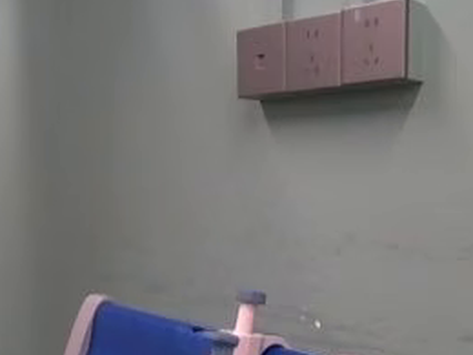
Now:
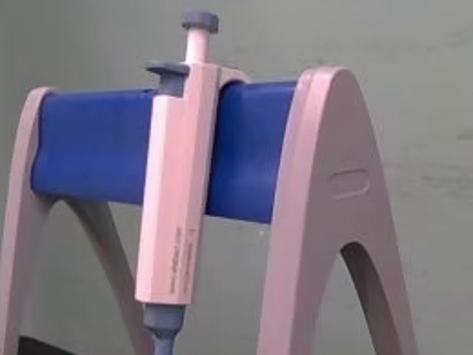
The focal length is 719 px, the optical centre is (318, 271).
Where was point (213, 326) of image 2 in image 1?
out of view
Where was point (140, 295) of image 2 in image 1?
out of view
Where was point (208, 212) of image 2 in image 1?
out of view
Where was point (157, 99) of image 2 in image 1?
out of view
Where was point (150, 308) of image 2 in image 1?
out of view
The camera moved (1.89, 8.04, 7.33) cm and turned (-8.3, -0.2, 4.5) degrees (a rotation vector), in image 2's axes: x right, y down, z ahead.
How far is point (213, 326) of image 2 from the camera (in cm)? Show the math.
In image 1: out of view, so can't triangulate
Depth by eye ≈ 100.5 cm
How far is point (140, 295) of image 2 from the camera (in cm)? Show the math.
In image 1: out of view, so can't triangulate
Depth by eye ≈ 35.5 cm
